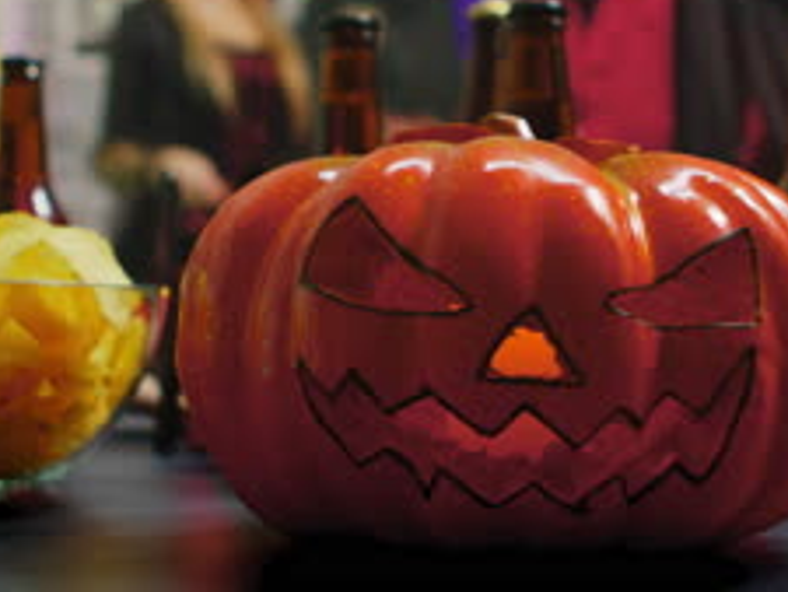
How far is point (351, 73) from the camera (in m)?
0.679
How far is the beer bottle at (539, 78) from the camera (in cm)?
58.0
